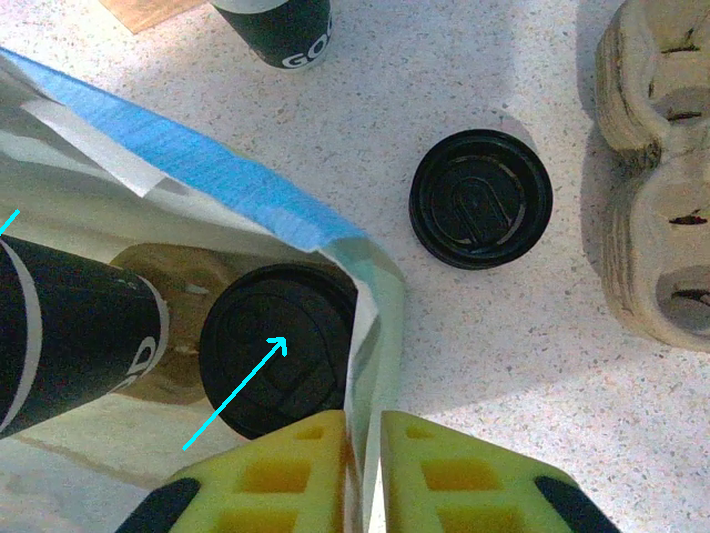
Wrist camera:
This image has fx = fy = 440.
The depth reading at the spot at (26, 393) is 13.6 cm.
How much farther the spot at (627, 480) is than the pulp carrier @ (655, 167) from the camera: 5.8 cm.
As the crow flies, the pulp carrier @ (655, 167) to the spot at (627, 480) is 20.9 cm.
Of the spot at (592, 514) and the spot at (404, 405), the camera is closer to the spot at (592, 514).
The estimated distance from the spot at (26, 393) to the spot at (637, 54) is 31.9 cm.
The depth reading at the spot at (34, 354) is 13.7 cm.
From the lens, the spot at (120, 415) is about 28.9 cm away.
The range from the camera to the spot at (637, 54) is 23.6 cm.
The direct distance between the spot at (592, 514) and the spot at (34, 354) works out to 15.6 cm.
